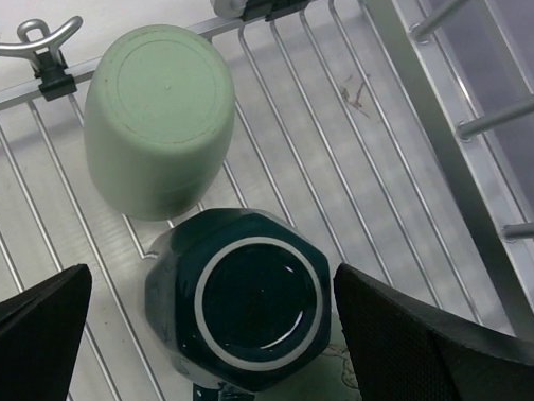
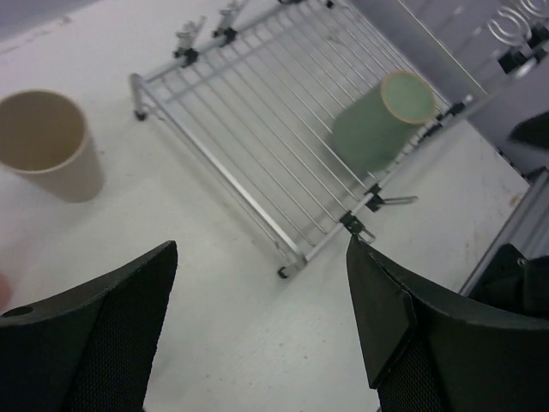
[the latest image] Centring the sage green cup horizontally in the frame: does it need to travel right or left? left
